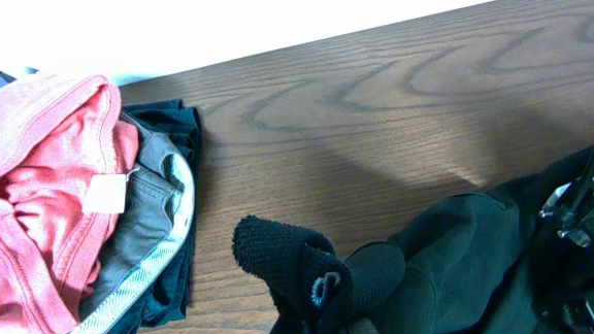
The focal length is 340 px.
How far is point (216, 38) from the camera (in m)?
0.421
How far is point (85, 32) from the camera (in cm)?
37.4
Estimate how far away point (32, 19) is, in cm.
34.9
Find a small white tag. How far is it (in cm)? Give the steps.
Pixel: (107, 190)
Edges: (87, 193), (125, 193)
Apparent span = 125 - 87 = 38 px
Physical span ≈ 3.3 cm
Depth = focal length * physical span / apparent span = 340 * 3.3 / 38 = 29.5 cm
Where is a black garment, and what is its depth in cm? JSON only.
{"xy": [439, 314], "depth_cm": 28.8}
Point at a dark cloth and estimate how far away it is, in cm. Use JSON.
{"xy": [171, 119], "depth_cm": 39.8}
